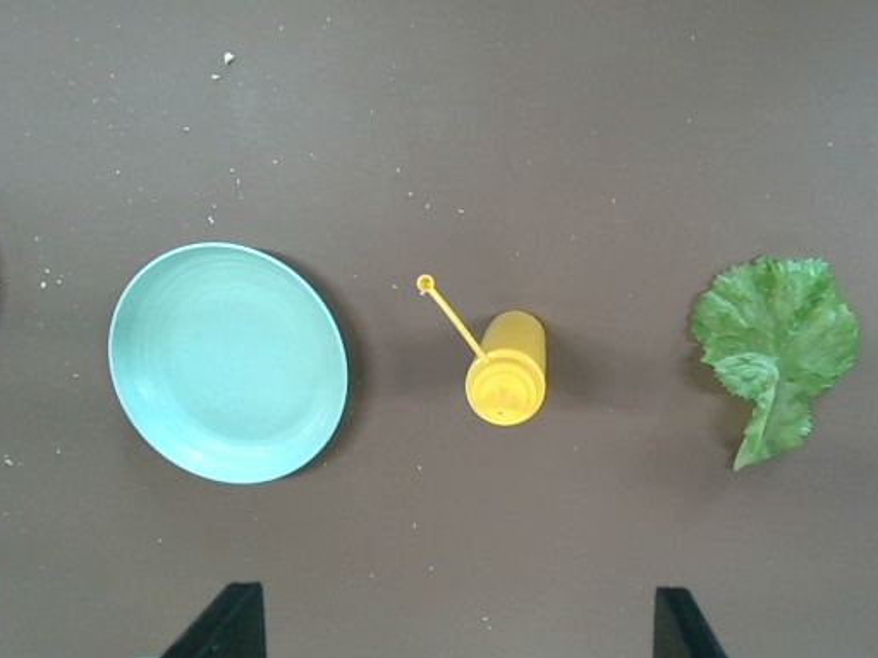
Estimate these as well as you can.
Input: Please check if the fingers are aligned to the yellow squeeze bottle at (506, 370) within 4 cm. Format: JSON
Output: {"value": true}
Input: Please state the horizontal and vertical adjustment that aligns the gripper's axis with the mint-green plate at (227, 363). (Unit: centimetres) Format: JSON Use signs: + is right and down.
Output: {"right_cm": -22, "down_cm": -1}
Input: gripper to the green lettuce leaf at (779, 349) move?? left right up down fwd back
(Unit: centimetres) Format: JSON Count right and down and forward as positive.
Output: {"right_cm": 22, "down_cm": -3, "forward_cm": 35}
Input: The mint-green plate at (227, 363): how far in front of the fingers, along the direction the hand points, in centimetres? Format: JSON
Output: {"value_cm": 39}
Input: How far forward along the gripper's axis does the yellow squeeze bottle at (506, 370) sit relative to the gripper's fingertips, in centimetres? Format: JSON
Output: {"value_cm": 23}
